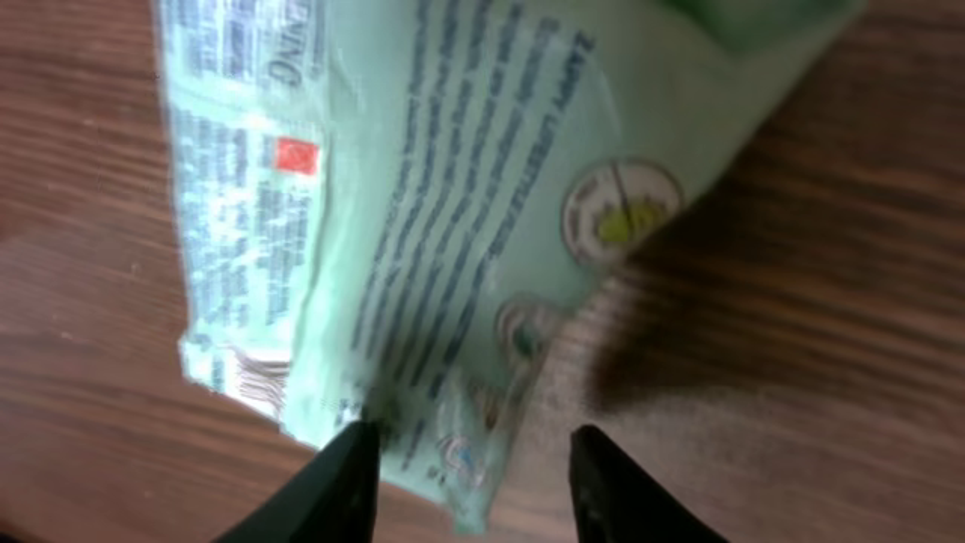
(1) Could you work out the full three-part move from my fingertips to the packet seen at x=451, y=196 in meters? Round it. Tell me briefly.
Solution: Shift 0.00 metres to the left, 0.05 metres up and 0.01 metres forward.
